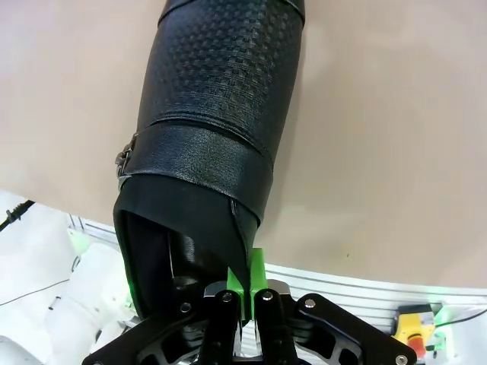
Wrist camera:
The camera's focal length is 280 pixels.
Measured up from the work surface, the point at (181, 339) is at 14.1 cm.
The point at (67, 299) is 2.4 cm above the work surface.
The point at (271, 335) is 13.7 cm above the work surface.
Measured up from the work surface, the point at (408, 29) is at 0.0 cm.
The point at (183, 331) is 13.9 cm above the work surface.
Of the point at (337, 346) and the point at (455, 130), the point at (455, 130) is lower.
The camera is 18.0 cm above the work surface.
